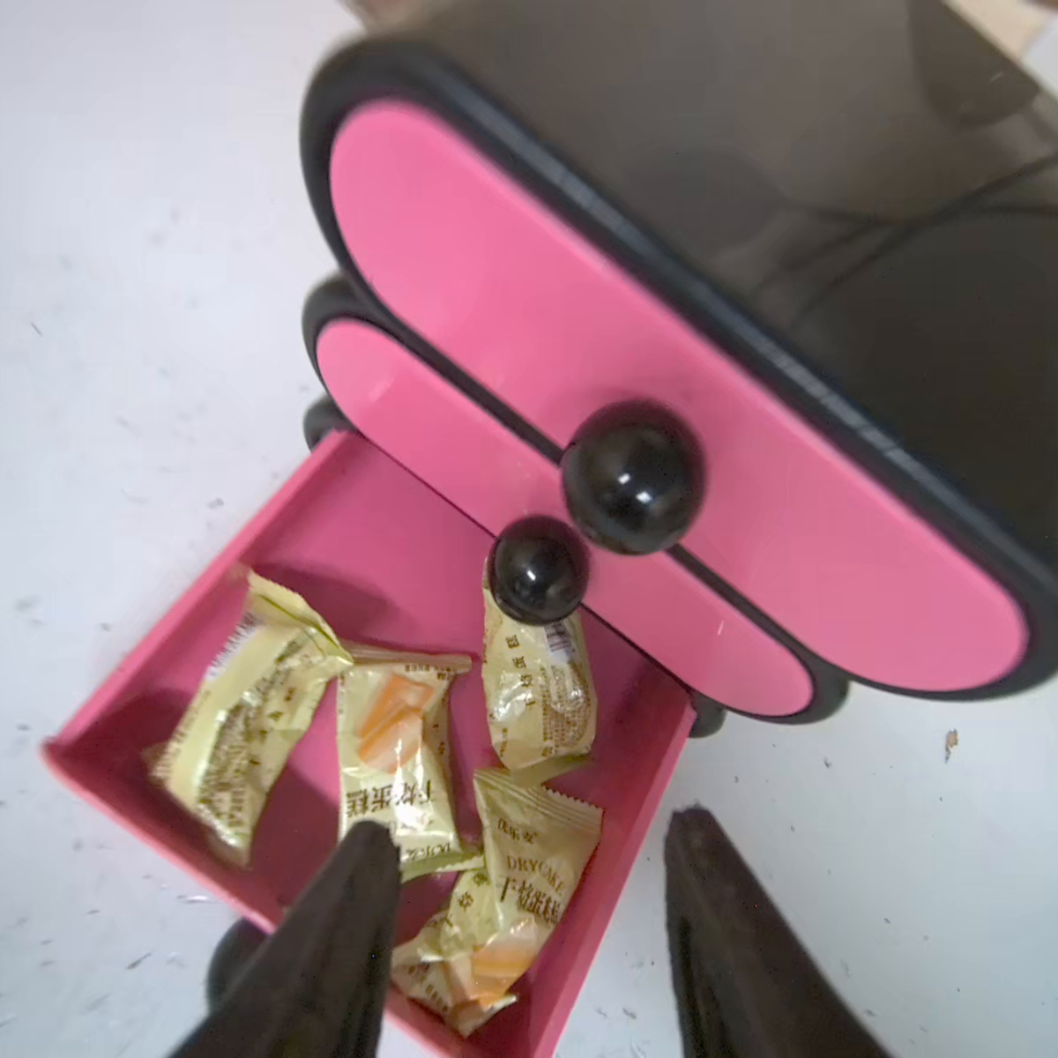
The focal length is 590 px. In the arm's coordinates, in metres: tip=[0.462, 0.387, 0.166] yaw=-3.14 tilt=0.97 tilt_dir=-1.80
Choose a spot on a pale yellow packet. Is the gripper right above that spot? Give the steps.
Pale yellow packet: pixel (247, 718)
Going straight down, the gripper lands at: (395, 844)
Gap right in the image ≈ -0.057 m
Gap up in the image ≈ 0.033 m
Image right, in the arm's axes = (cos(yaw), sin(yaw)) = (cos(-3.14), sin(-3.14)) = (-1.000, -0.002)
Image up, in the arm's axes = (-sin(yaw), cos(yaw)) = (0.002, -1.000)
Move = gap right × image right + gap up × image up = -0.057 × (-1.000, -0.002) + 0.033 × (0.002, -1.000) = (0.057, -0.033) m
Goal = tip + move = (0.462, 0.387) + (0.057, -0.033) = (0.519, 0.354) m
Length of the move = √(0.057² + (-0.033)²) = 0.066 m
Lined up (within 0.02 m)? 0.066 ≥ 0.02, so no
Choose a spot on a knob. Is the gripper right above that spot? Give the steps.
Knob: pixel (635, 460)
Going straight down, the gripper lands at: (395, 844)
Gap right in the image ≈ 0.017 m
Gap up in the image ≈ 0.064 m
Image right, in the arm's axes = (cos(yaw), sin(yaw)) = (cos(-3.14), sin(-3.14)) = (-1.000, -0.002)
Image up, in the arm's axes = (-sin(yaw), cos(yaw)) = (0.002, -1.000)
Move = gap right × image right + gap up × image up = 0.017 × (-1.000, -0.002) + 0.064 × (0.002, -1.000) = (-0.017, -0.064) m
Goal = tip + move = (0.462, 0.387) + (-0.017, -0.064) = (0.445, 0.323) m
Length of the move = √((-0.017)² + (-0.064)²) = 0.066 m
Lined up (within 0.02 m)? 0.066 ≥ 0.02, so no
